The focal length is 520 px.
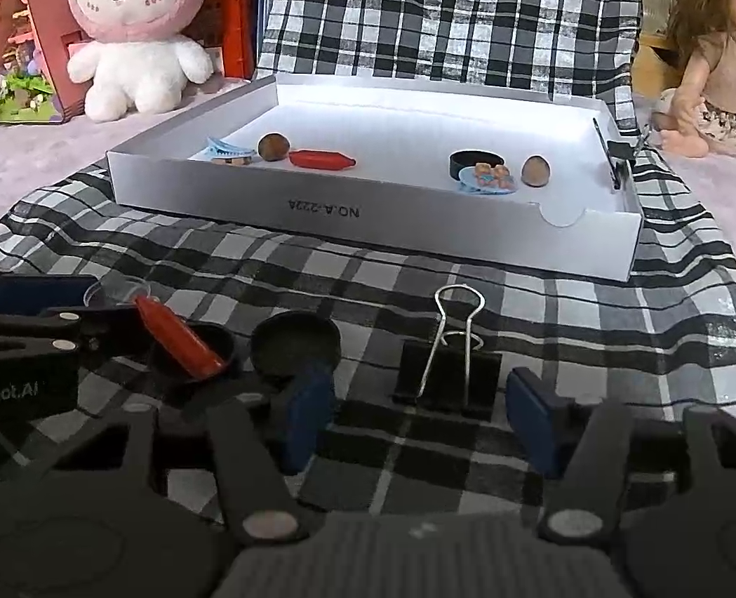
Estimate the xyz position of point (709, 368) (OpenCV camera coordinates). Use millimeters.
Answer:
(127, 29, 165)

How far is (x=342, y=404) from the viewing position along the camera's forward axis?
170 mm

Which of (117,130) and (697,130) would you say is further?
(117,130)

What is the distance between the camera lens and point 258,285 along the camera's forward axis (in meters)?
0.224

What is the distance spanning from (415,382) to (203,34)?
572mm

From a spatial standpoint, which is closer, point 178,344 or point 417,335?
point 178,344

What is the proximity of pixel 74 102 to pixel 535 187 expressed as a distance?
1.763 ft

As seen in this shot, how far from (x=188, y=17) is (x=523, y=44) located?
356 mm

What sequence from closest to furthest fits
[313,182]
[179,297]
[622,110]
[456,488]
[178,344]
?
[456,488], [178,344], [179,297], [313,182], [622,110]

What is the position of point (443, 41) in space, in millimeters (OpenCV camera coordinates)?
(71, -251, 464)

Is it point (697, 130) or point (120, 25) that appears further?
point (120, 25)

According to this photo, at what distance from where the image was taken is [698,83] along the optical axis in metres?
0.374

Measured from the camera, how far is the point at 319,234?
0.259 meters

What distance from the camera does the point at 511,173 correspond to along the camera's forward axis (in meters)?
0.293

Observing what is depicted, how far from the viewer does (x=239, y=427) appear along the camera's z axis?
3.34 inches

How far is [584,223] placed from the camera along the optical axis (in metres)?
0.211

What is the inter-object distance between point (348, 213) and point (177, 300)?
3.54 inches

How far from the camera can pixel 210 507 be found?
0.434 ft

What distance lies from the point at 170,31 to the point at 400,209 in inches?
16.52

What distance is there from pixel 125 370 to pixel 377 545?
0.159 meters

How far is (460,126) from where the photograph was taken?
397mm

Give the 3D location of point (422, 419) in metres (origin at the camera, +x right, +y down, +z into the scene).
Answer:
(0.017, 0.039, 0.164)

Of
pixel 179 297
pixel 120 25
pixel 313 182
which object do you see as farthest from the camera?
pixel 120 25
